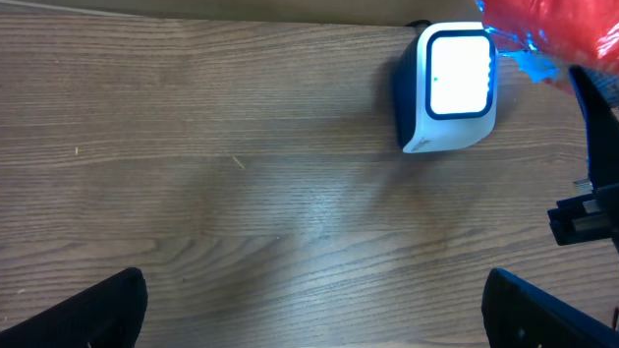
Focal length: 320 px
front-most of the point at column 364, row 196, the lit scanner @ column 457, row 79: the lit scanner @ column 457, row 79
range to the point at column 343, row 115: 380 millimeters
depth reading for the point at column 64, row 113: 347 millimeters
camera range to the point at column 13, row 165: 335 millimeters
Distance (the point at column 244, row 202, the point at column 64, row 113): 220 millimeters
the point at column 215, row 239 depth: 347 millimeters
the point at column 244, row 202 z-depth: 355 millimeters
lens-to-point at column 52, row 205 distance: 334 millimeters
